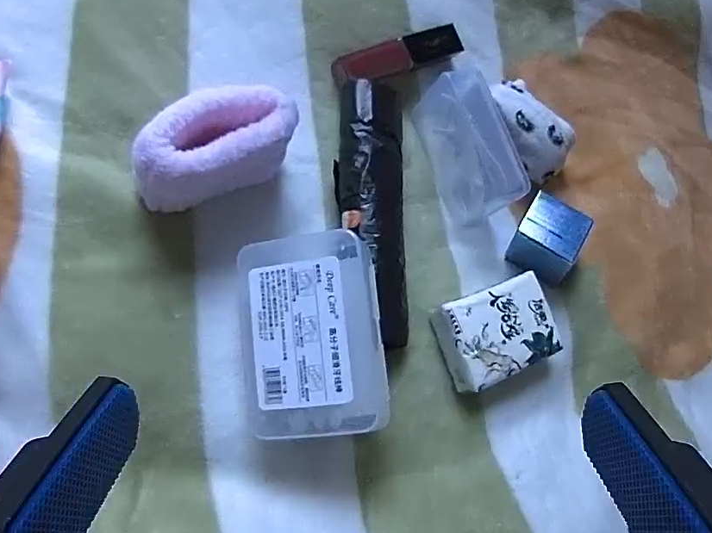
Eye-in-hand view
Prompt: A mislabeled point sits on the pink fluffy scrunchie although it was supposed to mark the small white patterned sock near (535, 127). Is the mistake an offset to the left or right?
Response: Left

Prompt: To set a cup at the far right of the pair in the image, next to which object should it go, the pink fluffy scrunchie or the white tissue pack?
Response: The white tissue pack

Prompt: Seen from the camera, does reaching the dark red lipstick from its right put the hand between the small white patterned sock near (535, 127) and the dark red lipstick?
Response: Yes

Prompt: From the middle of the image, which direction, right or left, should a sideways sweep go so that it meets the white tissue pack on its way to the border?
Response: Right

